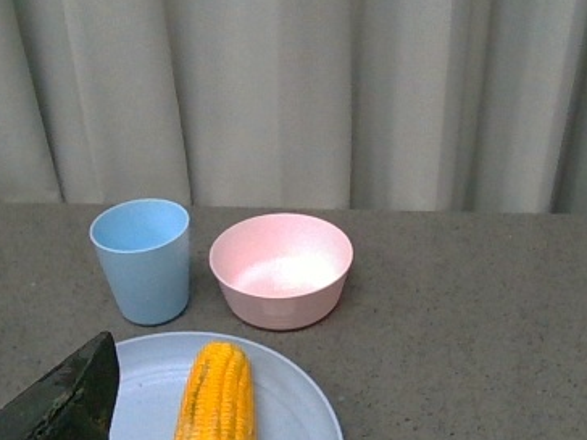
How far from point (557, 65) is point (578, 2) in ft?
0.199

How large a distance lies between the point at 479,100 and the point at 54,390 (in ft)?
2.097

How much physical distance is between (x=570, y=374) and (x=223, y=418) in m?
0.264

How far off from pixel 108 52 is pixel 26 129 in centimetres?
13.5

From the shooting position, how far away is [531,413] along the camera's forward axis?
44.6 cm

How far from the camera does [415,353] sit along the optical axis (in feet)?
1.644

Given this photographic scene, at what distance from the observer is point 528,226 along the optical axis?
656 millimetres

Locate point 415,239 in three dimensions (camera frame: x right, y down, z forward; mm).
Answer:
(122, 19, 641)

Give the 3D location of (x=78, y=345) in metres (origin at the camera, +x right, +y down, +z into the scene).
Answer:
(-0.172, 0.101, 0.523)

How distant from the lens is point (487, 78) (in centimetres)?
65.1

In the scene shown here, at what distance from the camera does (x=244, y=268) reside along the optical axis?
58.4 cm

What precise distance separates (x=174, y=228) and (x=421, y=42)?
0.936 feet

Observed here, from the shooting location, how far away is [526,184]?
67.9cm

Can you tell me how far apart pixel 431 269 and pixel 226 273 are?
0.189m

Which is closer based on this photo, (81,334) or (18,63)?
(81,334)

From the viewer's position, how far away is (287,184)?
685mm

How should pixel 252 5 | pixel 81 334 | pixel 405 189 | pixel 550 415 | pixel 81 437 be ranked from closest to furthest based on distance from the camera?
pixel 81 437 < pixel 550 415 < pixel 81 334 < pixel 252 5 < pixel 405 189

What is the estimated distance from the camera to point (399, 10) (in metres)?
0.590

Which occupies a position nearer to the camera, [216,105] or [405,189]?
[216,105]

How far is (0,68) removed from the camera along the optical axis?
0.620 metres

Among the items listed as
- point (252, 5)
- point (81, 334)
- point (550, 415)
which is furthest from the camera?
point (252, 5)

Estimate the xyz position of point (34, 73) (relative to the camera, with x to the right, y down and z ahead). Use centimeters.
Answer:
(-26.1, -14.9, 65.2)

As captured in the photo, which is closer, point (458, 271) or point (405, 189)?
point (458, 271)
